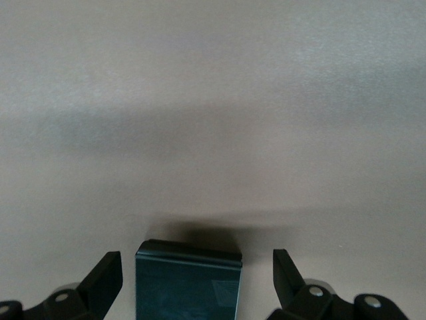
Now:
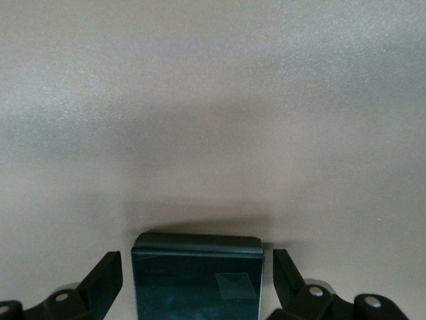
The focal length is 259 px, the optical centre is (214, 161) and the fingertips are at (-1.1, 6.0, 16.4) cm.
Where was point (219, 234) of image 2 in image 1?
[209, 247]
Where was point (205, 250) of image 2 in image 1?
[195, 259]
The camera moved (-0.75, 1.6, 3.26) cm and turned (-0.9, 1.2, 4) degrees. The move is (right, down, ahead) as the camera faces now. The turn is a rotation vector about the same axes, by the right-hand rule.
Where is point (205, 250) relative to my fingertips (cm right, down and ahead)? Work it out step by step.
Same point in image 1: (195, 259)
Lens distortion: small
Without the rotation = (195, 259) rotated by (0.9, -1.2, -4) degrees = (196, 256)
Disparity in x = 196 − 205 = -9 px, too small to triangulate
Estimated depth ≈ 13.6 cm
Right of the camera = (x − centre x) × depth / focal length = (205 − 214) × 13.6 / 259 = -0.5 cm
Down from the camera = (y − centre y) × depth / focal length = (250 − 161) × 13.6 / 259 = 4.7 cm
From the fingertips = (right, down, depth) − fingertips = (-0.5, 4.7, 13.6) − (-1.1, 6.0, 16.4) = (0.6, -1.3, -2.8) cm
If I closed now, would that point be between the fingertips? maybe
